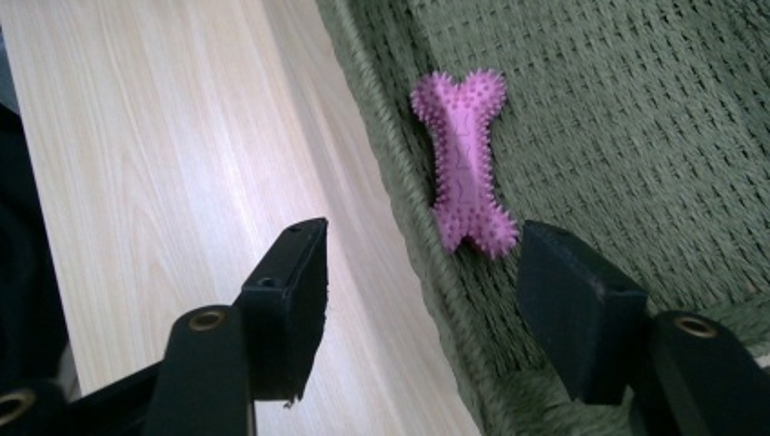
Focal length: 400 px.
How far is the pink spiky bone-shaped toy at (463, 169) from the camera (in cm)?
24.6
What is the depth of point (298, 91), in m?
0.28
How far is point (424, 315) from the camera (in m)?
0.25
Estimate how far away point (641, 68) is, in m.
0.27
